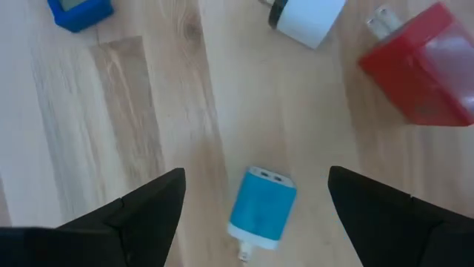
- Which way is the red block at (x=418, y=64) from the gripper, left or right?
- Right.
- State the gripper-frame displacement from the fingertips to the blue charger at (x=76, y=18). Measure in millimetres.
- Left: 119 millimeters, up: 75 millimeters, forward: 79 millimeters.
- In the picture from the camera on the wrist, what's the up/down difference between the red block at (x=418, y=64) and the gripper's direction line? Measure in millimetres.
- Up: 49 millimeters.
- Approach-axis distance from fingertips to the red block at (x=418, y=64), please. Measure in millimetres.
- 23 millimeters.
